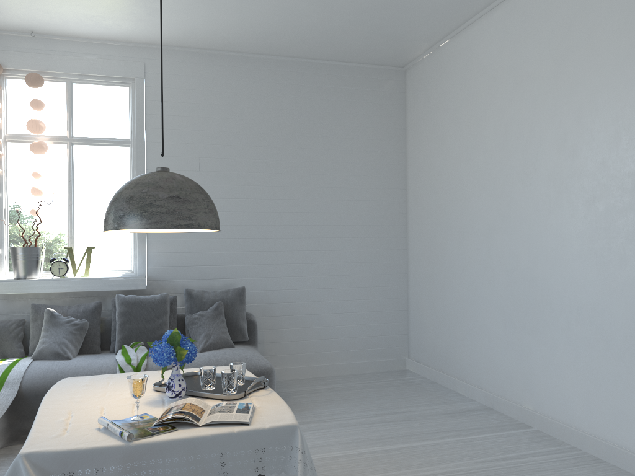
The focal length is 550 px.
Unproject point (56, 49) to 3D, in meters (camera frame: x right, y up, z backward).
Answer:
(-2.66, 2.03, -5.61)

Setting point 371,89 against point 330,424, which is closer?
point 330,424

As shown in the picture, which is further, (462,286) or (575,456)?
(462,286)

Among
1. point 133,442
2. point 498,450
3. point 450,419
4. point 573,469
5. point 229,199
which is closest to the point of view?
point 133,442

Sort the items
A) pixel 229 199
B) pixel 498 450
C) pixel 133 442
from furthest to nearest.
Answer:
pixel 229 199 > pixel 498 450 > pixel 133 442

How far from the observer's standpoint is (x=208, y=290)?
5.69 m

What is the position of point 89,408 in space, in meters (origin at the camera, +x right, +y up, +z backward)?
(-1.13, -0.79, -2.73)

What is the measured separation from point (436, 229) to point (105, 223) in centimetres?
407

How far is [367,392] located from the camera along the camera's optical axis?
5665 millimetres

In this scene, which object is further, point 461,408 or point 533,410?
point 461,408

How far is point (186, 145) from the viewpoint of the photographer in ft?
19.6

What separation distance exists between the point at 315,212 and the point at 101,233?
2.35 m

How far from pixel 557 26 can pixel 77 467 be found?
4.30 m

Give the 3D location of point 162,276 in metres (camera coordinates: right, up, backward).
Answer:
(-1.66, -0.31, -5.90)

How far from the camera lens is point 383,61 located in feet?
21.2

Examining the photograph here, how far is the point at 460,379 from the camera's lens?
560 centimetres

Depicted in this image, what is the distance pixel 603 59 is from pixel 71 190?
4945 millimetres

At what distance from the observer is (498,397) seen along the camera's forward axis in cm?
494

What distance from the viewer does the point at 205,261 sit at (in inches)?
238

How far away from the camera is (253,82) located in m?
6.20

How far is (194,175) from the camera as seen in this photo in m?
6.00

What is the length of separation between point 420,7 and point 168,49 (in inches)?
106

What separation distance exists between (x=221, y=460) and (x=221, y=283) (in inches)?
153
